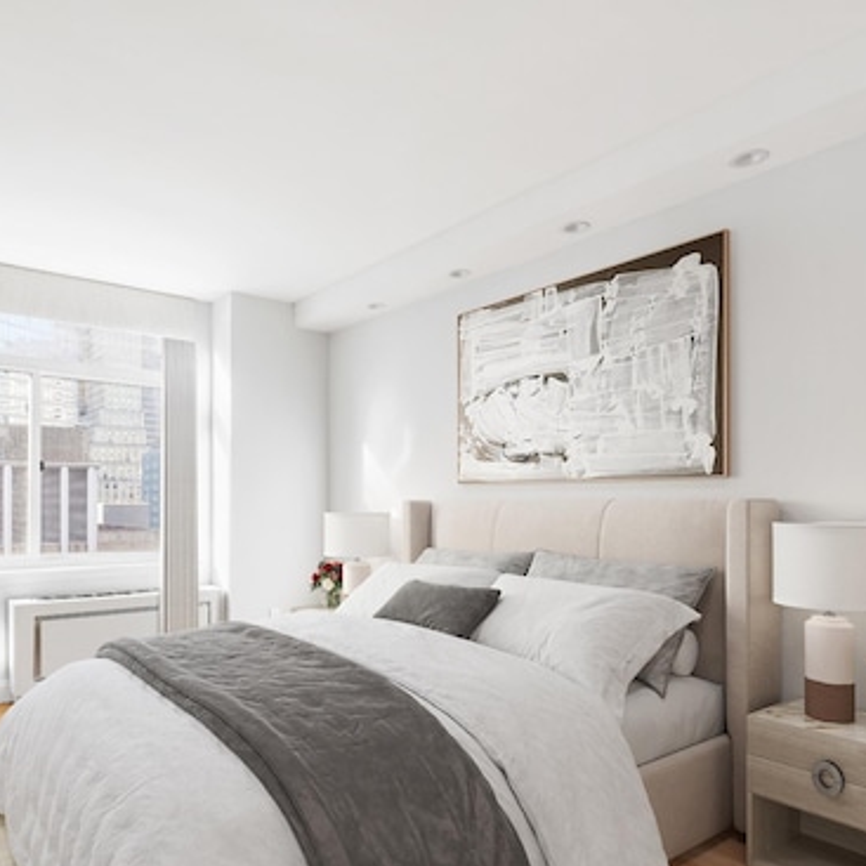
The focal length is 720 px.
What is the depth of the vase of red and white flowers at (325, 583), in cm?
445.3
